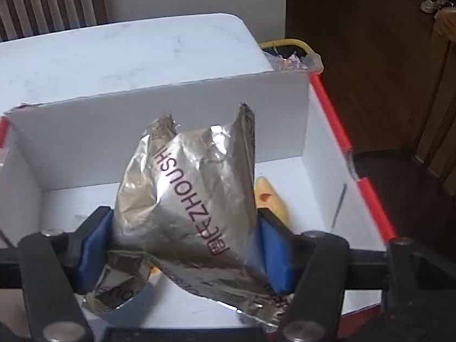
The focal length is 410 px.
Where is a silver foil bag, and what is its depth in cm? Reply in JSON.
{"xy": [184, 199], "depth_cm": 12.3}
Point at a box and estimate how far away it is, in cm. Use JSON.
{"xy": [72, 150], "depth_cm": 37.3}
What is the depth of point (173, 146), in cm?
13.3
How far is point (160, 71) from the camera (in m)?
0.550
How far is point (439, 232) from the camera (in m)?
0.638
